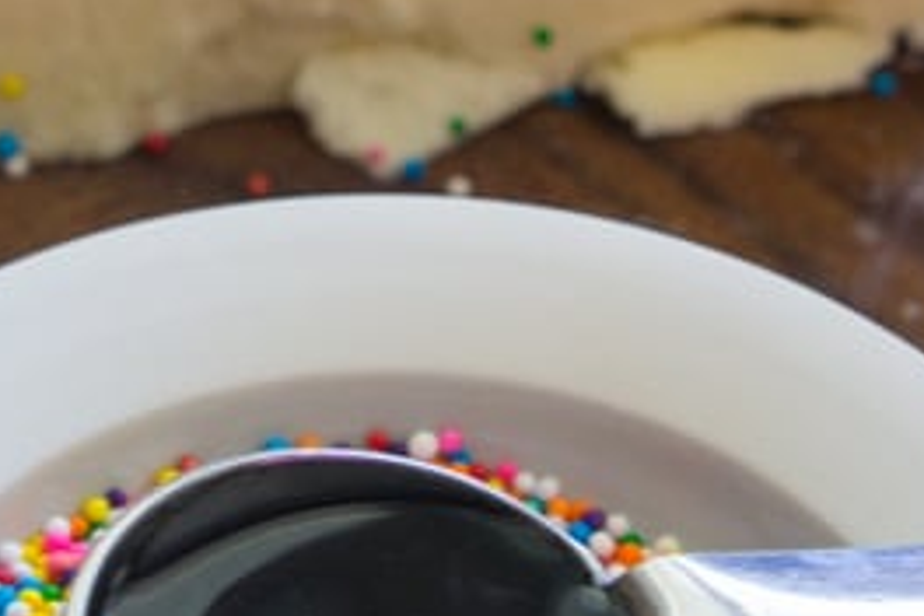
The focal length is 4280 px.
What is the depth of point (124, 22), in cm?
34.1
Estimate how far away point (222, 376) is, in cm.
30.3
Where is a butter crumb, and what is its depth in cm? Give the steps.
Pixel: (729, 71)
Endpoints: (589, 89), (887, 47)
Size in the image = √((887 − 589)² + (89 − 47)²) = 301 px
Actual size ≈ 2.5 cm
Depth = focal length × actual size ÷ size in the image = 4280 × 2.5 ÷ 301 = 35.5 cm
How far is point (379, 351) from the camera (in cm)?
30.4
